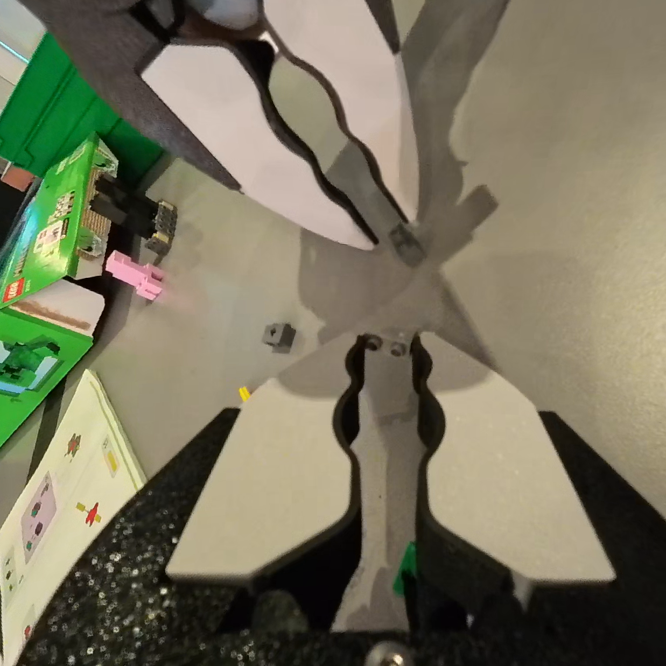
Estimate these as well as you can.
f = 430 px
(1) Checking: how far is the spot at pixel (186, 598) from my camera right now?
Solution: About 6.0 cm
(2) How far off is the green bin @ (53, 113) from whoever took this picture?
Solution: About 50.4 cm
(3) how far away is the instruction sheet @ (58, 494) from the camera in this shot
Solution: About 36.5 cm
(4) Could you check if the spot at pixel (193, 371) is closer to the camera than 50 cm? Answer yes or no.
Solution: Yes
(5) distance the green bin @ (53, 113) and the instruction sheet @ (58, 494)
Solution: About 38.2 cm
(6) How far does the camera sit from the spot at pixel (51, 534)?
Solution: About 34.3 cm
